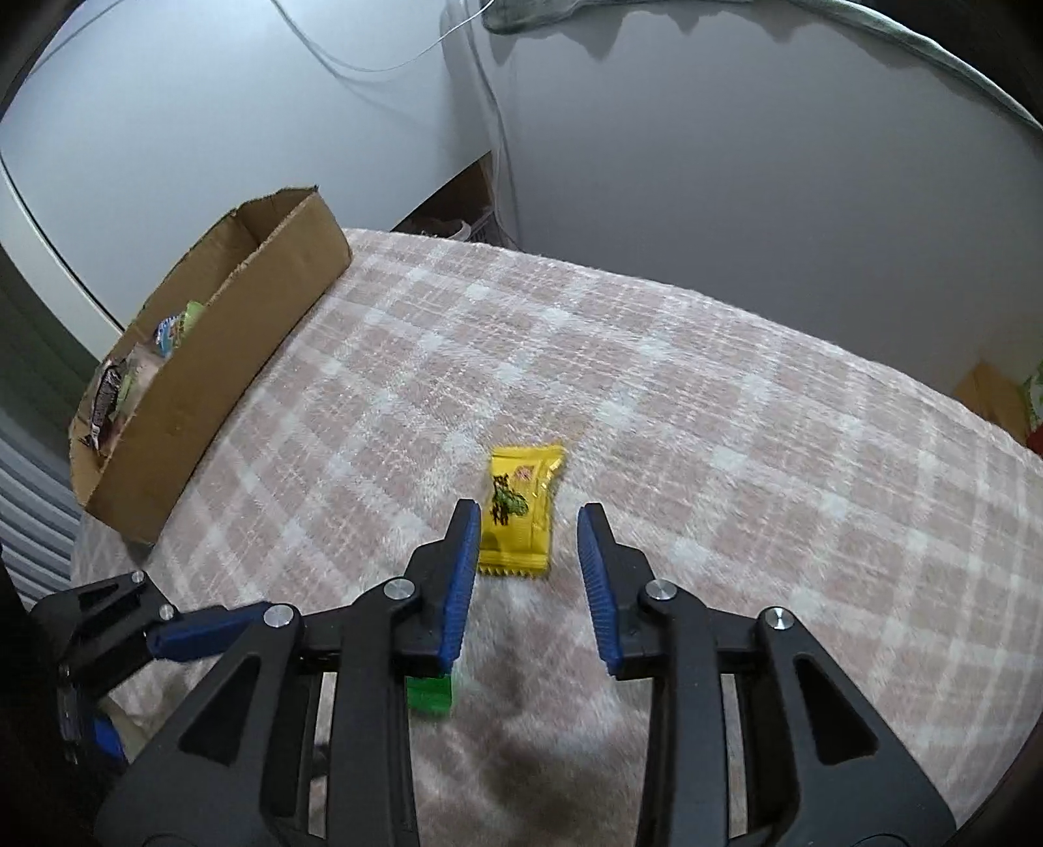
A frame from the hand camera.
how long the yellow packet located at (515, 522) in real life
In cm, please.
4.6 centimeters
